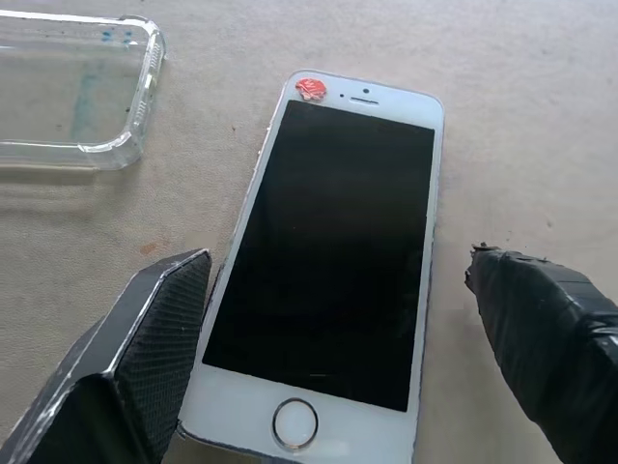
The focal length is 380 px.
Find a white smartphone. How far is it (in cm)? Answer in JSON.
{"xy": [305, 376], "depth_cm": 9.2}
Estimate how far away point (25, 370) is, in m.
0.094
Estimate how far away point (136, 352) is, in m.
0.062
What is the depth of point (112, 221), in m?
0.114
